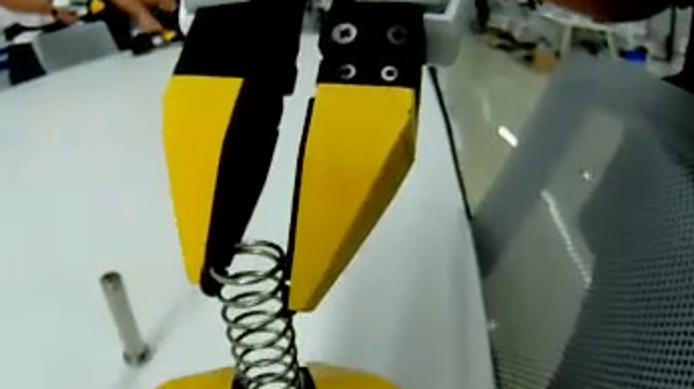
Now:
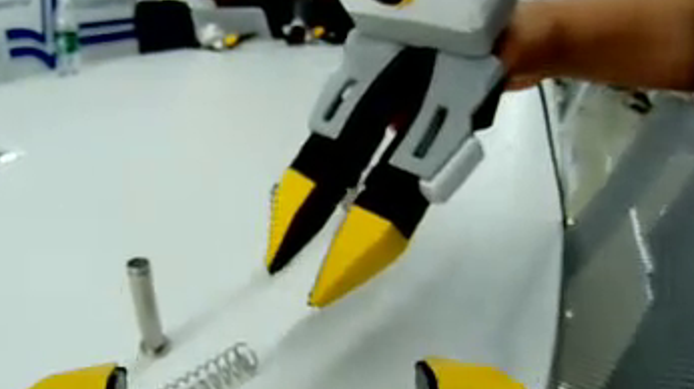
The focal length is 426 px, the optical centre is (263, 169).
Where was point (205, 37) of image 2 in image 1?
[51, 65]
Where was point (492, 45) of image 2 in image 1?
moved
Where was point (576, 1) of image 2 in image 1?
moved
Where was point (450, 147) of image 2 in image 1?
moved
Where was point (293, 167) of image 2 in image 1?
moved
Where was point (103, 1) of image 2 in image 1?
out of view
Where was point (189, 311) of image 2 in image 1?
out of view
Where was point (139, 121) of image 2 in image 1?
out of view
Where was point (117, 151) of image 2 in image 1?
out of view
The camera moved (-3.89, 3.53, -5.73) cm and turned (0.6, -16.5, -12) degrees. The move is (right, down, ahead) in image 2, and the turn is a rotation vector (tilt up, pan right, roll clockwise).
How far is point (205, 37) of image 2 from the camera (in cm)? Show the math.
Same point in image 1: (51, 65)
Lens distortion: too large to triangulate
Depth by eye ≈ 147.5 cm
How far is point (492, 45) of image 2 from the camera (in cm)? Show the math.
Same point in image 1: it moved, so can't triangulate
Depth by eye ≈ 16.0 cm
